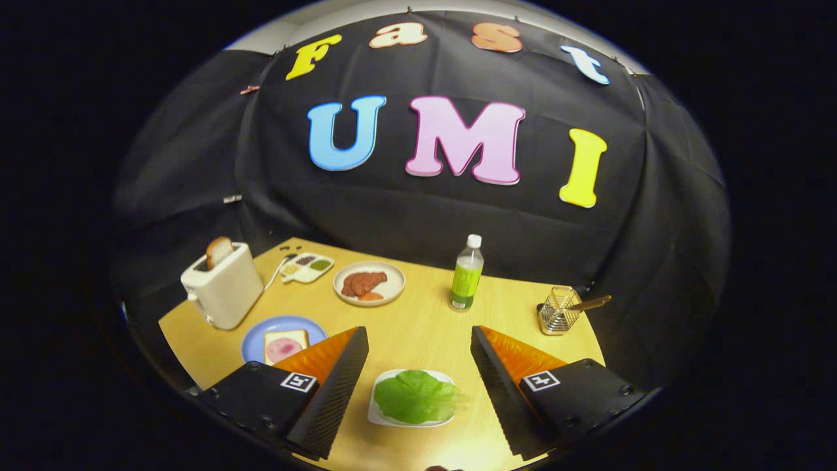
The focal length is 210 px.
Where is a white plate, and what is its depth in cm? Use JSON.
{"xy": [388, 288], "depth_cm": 57.2}
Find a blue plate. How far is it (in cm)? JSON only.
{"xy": [286, 322], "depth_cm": 36.9}
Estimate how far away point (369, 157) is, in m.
0.638
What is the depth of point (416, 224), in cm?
70.0
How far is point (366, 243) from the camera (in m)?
0.784
